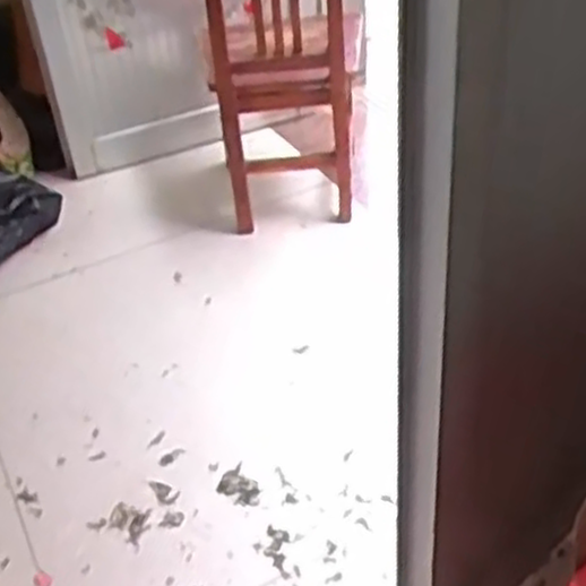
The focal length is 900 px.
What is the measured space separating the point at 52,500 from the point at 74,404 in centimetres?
20.8

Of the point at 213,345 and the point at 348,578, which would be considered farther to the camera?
the point at 213,345

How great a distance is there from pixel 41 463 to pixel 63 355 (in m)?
0.26

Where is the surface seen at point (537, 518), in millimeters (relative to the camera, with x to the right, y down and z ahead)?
(287, 265, 1066)

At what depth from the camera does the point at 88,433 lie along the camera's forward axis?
1.40 metres

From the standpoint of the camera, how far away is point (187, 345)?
155.3 centimetres

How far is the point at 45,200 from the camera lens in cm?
184.0

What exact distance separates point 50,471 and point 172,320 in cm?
38.6

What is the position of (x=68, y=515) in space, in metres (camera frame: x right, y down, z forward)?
(-0.317, 0.314, 1.264)

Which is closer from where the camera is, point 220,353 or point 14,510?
point 14,510

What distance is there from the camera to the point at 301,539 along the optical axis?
47.52 inches

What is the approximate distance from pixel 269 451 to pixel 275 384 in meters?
0.14

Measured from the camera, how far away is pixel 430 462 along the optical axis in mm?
798

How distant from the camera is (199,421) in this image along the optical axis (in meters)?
1.39

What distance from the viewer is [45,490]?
129.7cm

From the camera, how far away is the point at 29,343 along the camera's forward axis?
1568 mm

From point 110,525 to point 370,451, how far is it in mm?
385

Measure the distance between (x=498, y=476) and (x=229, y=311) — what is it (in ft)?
2.58

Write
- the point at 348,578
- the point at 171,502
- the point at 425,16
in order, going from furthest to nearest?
the point at 171,502, the point at 348,578, the point at 425,16

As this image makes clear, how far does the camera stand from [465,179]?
0.62 m

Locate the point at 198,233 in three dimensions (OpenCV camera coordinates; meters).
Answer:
(-0.195, -0.122, 1.858)

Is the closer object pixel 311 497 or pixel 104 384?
pixel 311 497

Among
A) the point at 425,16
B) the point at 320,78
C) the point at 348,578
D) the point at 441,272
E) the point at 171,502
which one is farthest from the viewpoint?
the point at 320,78
